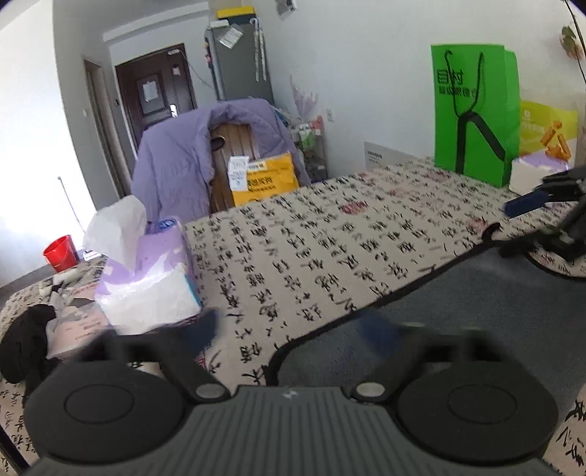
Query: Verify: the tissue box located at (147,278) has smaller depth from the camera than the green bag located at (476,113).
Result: yes
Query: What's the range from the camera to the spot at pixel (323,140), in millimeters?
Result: The spot at pixel (323,140) sits about 1961 mm away.
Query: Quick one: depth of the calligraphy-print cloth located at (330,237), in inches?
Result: About 13.8 in from the camera.
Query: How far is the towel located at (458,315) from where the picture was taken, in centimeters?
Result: About 19.6 cm from the camera.
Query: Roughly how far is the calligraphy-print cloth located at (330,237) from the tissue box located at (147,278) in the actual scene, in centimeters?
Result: Roughly 22.4 cm in a straight line.
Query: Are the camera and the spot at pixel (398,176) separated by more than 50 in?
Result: no
